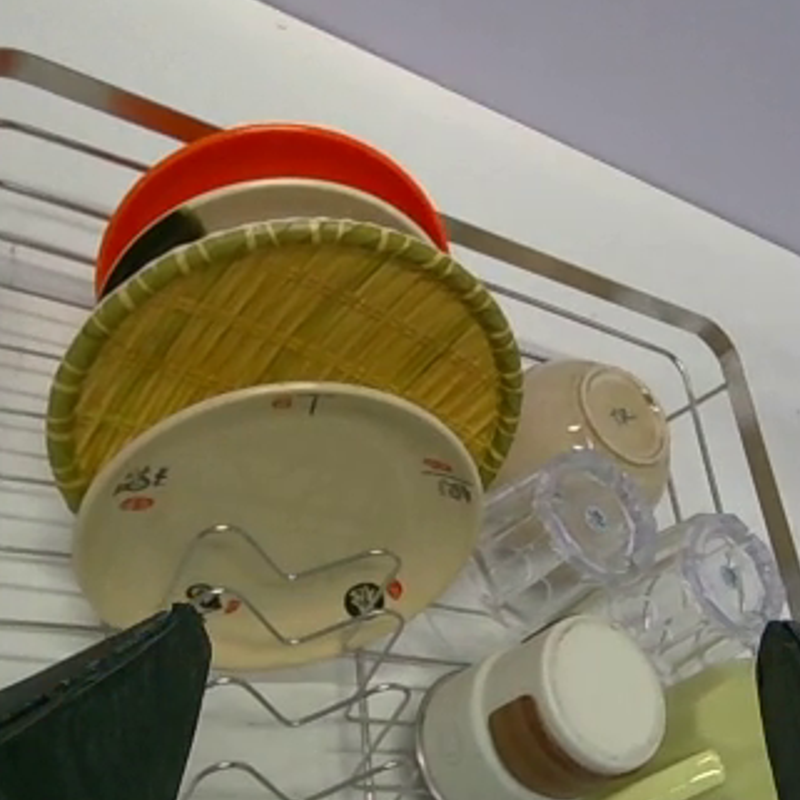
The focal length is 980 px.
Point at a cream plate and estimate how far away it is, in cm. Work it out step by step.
Pixel: (340, 482)
Opposite edges: (75, 571), (476, 479)
Span in pixels = √((476 - 75)² + (571 - 479)²) = 411 px
Actual span ≈ 14.7 cm
Depth = focal length × actual span / span in pixels = 980 × 14.7 / 411 = 35.1 cm
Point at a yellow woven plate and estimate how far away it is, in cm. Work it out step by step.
Pixel: (297, 300)
Opposite edges: (58, 371), (513, 343)
Span in pixels = √((513 - 58)² + (371 - 343)²) = 456 px
Actual span ≈ 16.0 cm
Depth = focal length × actual span / span in pixels = 980 × 16.0 / 456 = 34.4 cm
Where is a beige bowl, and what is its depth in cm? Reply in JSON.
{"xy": [579, 402], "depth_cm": 49.7}
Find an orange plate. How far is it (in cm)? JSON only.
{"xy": [262, 150], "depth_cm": 37.2}
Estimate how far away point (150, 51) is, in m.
0.554
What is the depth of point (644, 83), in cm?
74.3
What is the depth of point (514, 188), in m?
0.708
